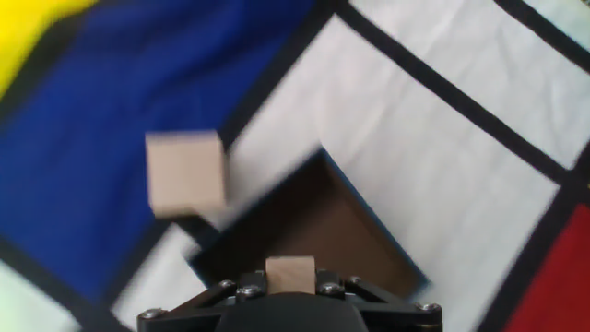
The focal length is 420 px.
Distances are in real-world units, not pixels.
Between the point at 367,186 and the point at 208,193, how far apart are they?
0.164m

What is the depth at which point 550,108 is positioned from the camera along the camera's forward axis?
1.478 ft

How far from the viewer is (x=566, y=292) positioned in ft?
1.413

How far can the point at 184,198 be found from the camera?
0.351 metres

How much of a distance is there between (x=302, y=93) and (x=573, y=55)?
0.304m

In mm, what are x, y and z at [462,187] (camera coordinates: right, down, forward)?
(171, 26, 434)

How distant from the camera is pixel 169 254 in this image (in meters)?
0.402

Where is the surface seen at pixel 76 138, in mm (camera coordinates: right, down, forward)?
(-213, -23, 405)

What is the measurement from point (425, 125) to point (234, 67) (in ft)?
0.679

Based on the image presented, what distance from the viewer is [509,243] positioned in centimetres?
43.2

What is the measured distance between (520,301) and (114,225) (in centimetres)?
41.1

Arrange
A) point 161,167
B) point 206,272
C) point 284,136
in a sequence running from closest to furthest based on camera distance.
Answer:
point 161,167 < point 206,272 < point 284,136

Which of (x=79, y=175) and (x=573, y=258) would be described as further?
(x=573, y=258)

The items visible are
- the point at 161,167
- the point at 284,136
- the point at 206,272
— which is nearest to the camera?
the point at 161,167

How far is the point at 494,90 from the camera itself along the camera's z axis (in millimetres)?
447

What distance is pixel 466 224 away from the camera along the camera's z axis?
0.430 meters

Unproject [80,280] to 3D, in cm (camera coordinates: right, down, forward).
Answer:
(-20.4, 11.1, 39.3)

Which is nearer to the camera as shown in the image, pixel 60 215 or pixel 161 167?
pixel 161 167

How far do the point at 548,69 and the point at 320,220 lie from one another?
298 mm

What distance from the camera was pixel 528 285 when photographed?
42.8cm

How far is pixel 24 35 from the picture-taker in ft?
1.337

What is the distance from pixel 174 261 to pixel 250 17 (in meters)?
0.253
